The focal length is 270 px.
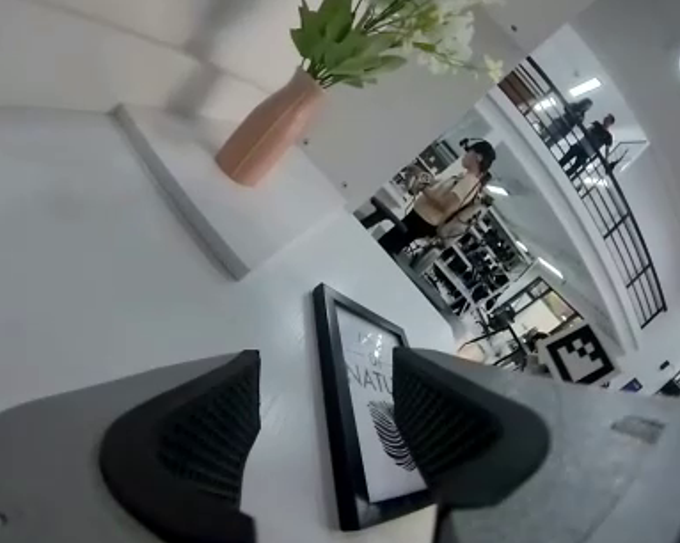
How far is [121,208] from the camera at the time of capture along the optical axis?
14.9 cm

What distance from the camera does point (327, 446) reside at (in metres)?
0.176

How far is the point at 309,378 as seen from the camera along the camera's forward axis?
0.670 ft

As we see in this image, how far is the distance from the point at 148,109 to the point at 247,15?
14.9cm

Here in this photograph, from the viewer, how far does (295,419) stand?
172 millimetres

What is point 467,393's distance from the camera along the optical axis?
0.215 feet

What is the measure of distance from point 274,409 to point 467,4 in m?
0.324

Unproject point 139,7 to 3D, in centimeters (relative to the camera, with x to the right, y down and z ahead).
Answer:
(-15.9, -19.7, 11.4)

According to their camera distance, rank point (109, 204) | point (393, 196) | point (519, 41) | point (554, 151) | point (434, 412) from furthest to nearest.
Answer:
point (554, 151), point (393, 196), point (519, 41), point (109, 204), point (434, 412)

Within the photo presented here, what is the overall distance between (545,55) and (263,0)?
546.7 cm

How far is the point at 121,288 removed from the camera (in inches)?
5.01

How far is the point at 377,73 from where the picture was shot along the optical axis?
20.3 cm

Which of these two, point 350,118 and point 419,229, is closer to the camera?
point 350,118

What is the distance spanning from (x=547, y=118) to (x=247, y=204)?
5280mm

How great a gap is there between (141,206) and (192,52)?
17.7cm

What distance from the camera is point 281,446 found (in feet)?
0.497

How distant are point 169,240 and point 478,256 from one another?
501.5 centimetres

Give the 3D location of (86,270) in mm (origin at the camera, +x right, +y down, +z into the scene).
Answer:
(-136, 5, 113)

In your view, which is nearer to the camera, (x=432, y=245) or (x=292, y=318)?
(x=292, y=318)

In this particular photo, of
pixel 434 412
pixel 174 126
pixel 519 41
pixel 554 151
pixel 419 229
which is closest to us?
pixel 434 412

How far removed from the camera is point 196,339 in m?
0.151

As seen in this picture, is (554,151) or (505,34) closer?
(505,34)

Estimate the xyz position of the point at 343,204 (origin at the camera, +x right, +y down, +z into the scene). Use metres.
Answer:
(0.007, -0.131, 0.517)
